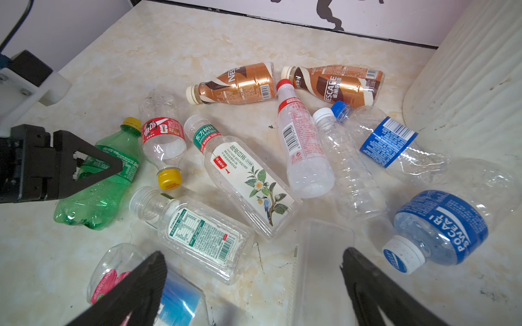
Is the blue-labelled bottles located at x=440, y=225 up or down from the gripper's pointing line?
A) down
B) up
A
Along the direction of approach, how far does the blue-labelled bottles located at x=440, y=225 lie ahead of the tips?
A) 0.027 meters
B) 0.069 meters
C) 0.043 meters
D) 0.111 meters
B
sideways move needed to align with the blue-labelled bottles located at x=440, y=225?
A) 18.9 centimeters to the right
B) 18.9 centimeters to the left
A
